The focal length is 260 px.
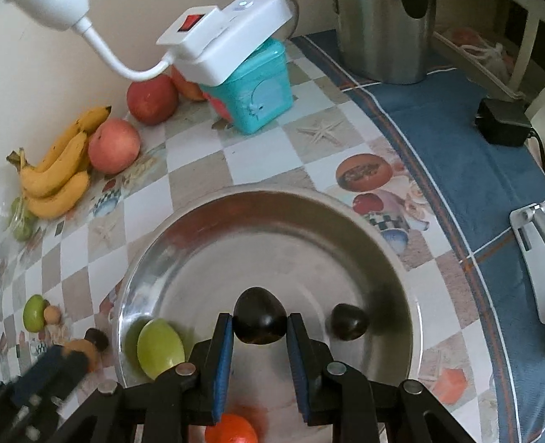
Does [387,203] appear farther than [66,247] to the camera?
No

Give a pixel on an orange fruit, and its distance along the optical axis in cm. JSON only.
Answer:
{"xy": [232, 438], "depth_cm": 11.9}

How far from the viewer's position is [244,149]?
9.99 inches

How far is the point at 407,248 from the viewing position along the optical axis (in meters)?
0.18

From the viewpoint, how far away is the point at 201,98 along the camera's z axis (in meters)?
0.30

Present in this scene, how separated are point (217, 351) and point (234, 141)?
0.22 meters

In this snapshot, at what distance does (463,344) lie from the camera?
0.14 m

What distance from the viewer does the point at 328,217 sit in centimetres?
17.8

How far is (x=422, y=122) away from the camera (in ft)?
0.74

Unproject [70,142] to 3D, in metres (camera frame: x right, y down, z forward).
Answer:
(-0.265, -0.118, 0.255)

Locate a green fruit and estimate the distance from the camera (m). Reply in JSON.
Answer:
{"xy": [160, 347], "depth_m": 0.158}

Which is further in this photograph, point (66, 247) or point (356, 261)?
point (66, 247)

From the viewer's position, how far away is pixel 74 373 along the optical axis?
93 millimetres

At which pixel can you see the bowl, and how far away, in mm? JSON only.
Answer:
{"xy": [216, 227], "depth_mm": 209}

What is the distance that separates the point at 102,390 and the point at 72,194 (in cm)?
32.9

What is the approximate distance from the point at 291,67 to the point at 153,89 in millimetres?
180

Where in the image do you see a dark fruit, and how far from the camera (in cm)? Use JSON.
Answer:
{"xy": [259, 317], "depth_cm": 10.7}

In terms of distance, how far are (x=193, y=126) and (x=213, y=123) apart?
2.9 cm

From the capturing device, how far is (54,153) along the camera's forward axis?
10.67 inches

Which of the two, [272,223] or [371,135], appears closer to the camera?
[272,223]

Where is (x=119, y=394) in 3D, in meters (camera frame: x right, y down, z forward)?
(-0.046, 0.051, 0.054)
